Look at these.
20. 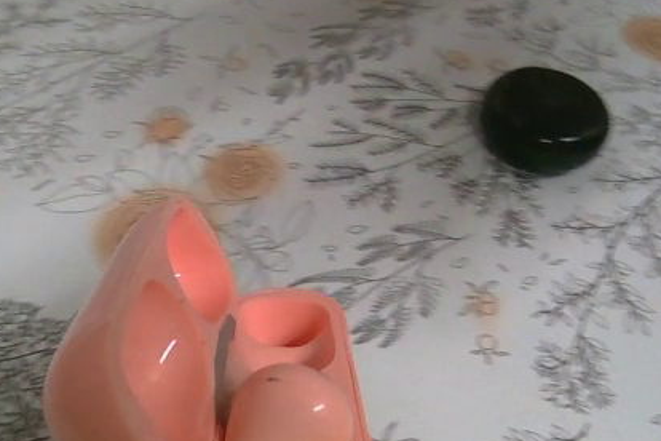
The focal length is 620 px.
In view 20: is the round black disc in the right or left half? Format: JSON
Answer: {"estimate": "right"}
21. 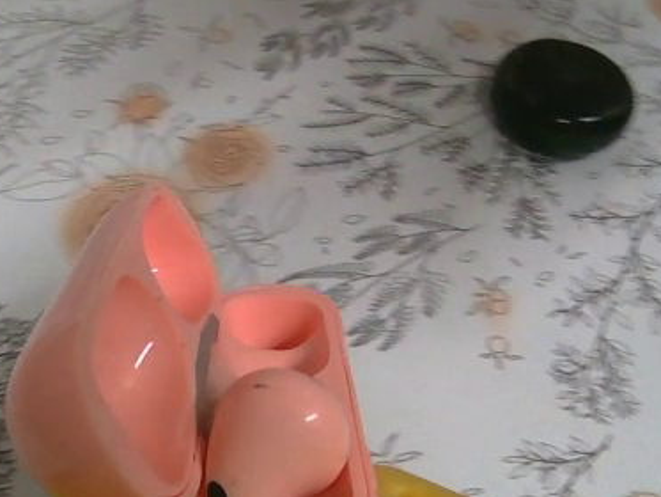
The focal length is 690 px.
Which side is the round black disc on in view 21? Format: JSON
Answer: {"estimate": "right"}
